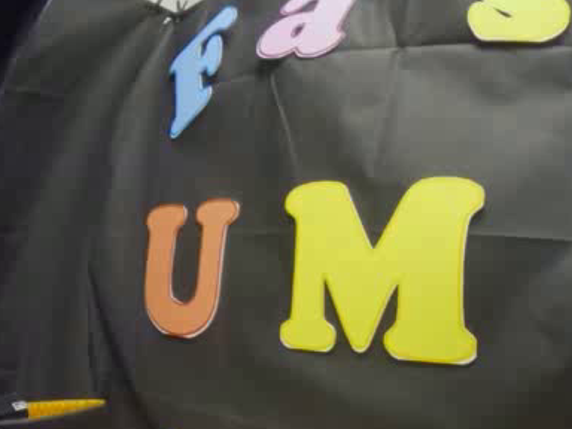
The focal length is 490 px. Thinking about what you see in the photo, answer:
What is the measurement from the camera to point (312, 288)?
839mm

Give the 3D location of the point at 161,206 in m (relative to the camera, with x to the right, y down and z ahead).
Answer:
(-0.276, -0.036, 1.056)

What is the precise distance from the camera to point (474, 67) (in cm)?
80.1

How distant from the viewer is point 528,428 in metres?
0.615

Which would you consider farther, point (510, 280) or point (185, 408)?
point (185, 408)

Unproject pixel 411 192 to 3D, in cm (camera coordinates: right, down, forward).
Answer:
(20.3, -4.1, 78.9)

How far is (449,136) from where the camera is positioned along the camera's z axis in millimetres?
788

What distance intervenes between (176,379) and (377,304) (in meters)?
0.458

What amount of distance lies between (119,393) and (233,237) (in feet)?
1.727

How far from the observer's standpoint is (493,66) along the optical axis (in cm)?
78.5

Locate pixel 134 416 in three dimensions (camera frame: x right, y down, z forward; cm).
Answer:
(-38.7, 46.1, 101.1)

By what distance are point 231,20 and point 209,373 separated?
891mm

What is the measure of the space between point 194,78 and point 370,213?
0.622 m

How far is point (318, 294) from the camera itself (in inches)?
32.71

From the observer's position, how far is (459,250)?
73.2cm

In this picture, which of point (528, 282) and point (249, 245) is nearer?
point (528, 282)

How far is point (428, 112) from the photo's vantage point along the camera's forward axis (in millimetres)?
815

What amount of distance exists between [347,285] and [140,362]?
51.0 cm

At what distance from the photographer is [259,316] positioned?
886 millimetres

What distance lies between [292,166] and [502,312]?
0.481 metres

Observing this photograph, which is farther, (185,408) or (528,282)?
(185,408)
